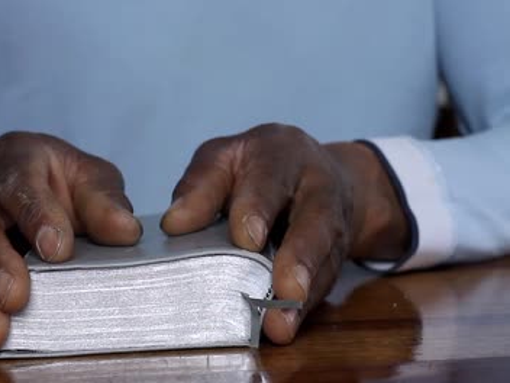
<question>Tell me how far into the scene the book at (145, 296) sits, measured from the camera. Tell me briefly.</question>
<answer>The depth is 91.7 centimetres.</answer>
